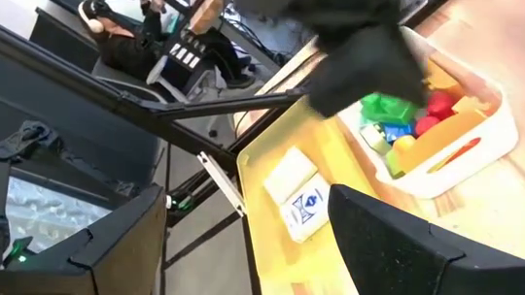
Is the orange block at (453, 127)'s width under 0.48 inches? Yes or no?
no
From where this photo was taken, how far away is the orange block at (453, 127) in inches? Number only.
12.3
